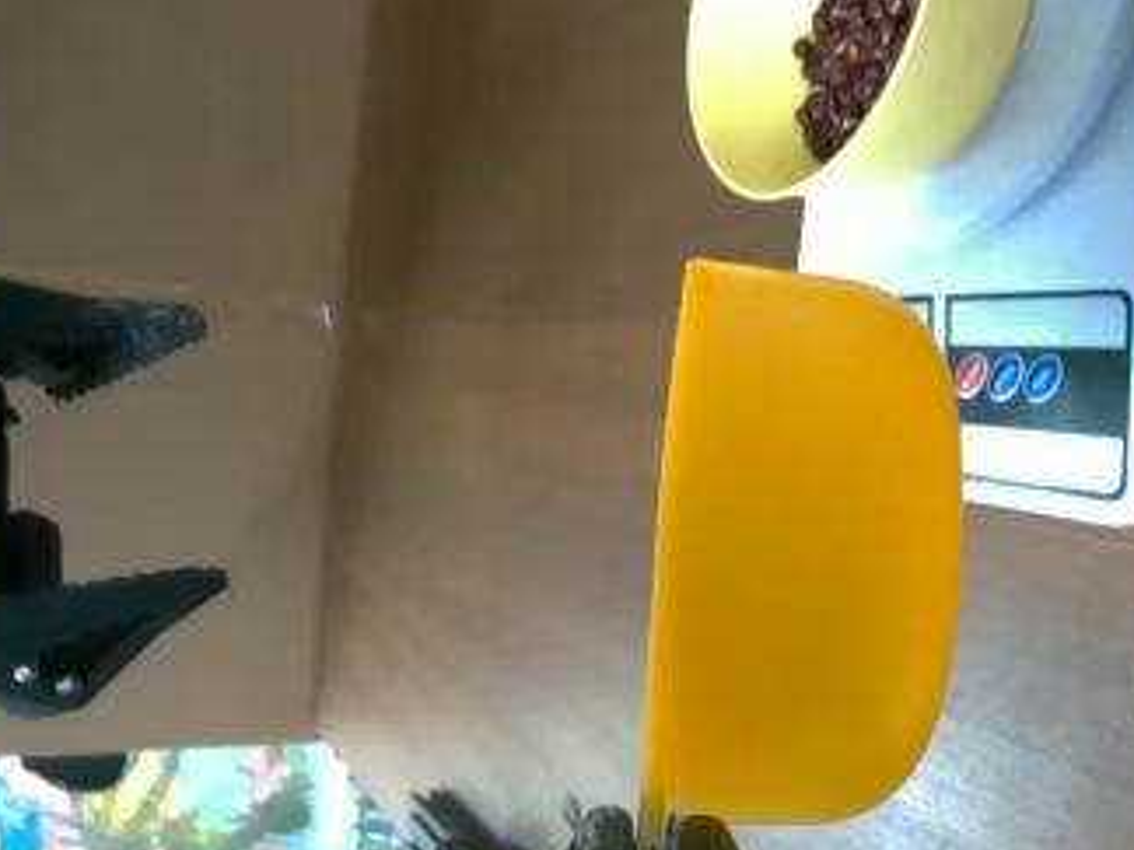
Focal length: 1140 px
object width the yellow scoop at (806, 512) - 0.03 m
distance from the scale at (1023, 243) to the yellow scoop at (806, 512) - 0.24 m
the yellow scoop at (806, 512) actual length - 0.05 m
deeper of the yellow scoop at (806, 512) and the scale at (1023, 243) - The scale
